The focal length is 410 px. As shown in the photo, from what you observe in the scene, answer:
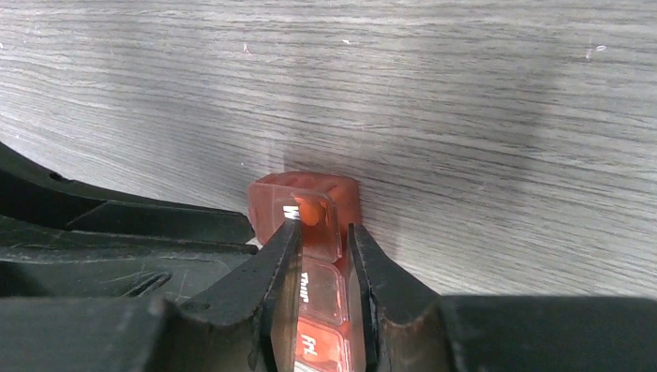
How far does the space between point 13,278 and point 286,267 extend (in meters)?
0.09

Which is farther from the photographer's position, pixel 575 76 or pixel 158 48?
pixel 158 48

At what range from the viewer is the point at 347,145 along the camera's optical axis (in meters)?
0.15

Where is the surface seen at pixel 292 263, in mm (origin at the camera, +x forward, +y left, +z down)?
(128, 11, 24)

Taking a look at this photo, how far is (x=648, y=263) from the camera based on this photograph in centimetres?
11.3

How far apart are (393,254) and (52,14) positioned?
0.23 metres

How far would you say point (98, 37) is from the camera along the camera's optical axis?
212 millimetres

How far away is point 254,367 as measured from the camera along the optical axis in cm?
7.1

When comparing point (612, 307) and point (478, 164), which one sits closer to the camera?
point (612, 307)

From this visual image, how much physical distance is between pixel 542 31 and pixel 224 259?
0.418ft

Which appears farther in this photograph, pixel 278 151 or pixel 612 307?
pixel 278 151

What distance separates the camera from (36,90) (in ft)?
0.89

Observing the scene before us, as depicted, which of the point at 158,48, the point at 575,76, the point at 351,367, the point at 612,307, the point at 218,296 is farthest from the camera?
the point at 158,48

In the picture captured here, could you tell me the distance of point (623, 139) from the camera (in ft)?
0.34

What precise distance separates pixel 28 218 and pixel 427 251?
0.15 m

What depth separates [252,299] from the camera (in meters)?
0.08

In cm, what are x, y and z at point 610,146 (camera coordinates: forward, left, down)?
(10.8, -7.6, -1.1)

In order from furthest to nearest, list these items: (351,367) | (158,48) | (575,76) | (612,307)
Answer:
(158,48) > (351,367) > (575,76) > (612,307)

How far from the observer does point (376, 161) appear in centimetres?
14.9

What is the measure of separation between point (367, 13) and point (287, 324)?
0.10m

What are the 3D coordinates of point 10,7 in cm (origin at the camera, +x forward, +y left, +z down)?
(24.9, 19.6, -11.0)

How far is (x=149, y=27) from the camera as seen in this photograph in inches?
7.41

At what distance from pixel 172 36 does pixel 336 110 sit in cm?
8.9
